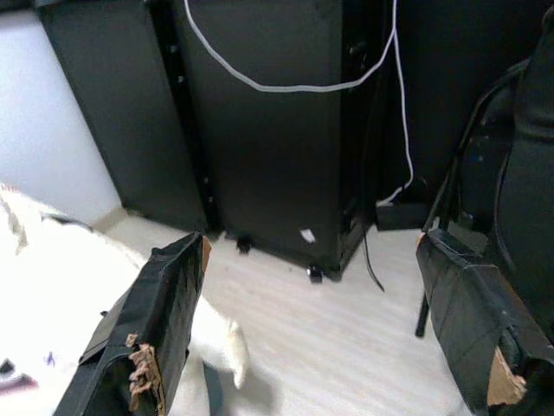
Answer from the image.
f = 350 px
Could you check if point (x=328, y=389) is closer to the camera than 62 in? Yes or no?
Yes.
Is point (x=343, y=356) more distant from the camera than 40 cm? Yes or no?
Yes.
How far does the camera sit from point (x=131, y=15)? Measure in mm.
Approximately 835 mm.
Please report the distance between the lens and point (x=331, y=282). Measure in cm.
Approximately 108.9 cm.
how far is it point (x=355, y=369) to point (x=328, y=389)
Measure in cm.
Approximately 8.5 cm.
